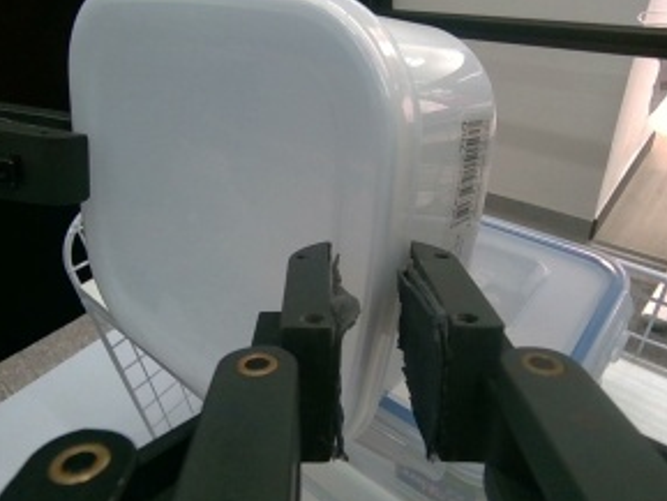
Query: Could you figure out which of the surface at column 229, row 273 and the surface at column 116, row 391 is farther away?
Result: The surface at column 116, row 391.
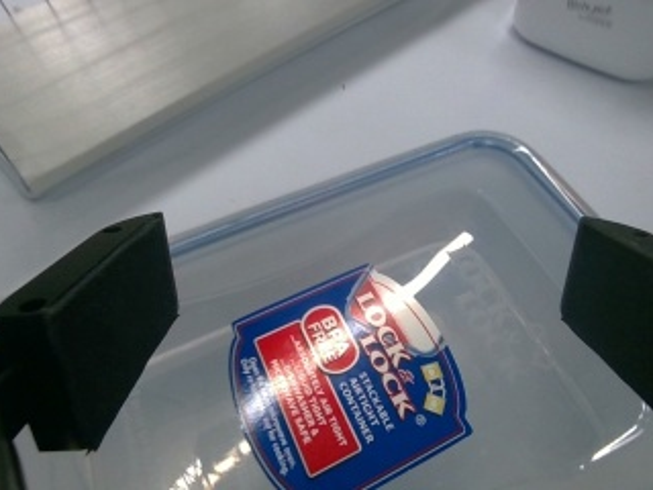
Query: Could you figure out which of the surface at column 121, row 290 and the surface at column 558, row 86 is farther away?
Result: The surface at column 558, row 86.
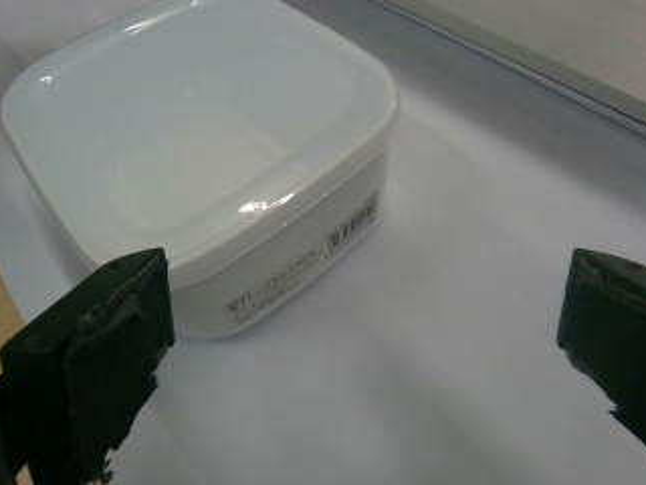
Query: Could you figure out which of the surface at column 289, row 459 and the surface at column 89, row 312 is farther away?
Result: The surface at column 289, row 459.
